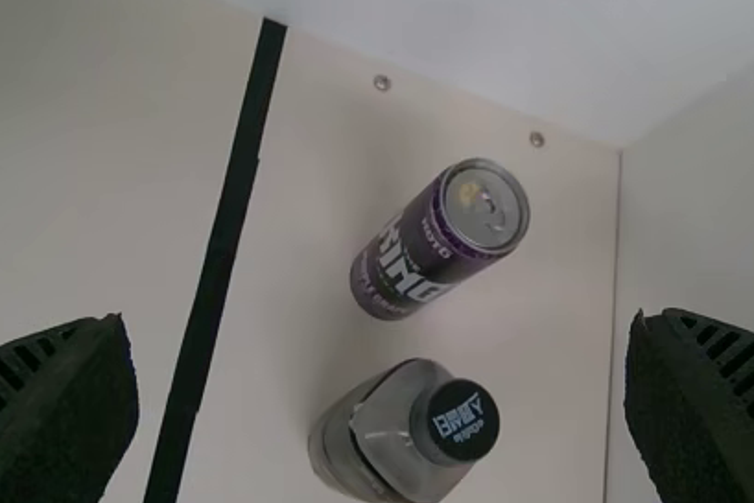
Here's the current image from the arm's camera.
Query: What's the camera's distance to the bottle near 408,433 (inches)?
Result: 13.7 in
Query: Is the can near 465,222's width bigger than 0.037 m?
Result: yep
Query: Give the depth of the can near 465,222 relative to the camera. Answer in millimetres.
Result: 382 mm
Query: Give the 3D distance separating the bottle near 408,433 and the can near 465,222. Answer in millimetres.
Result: 114 mm
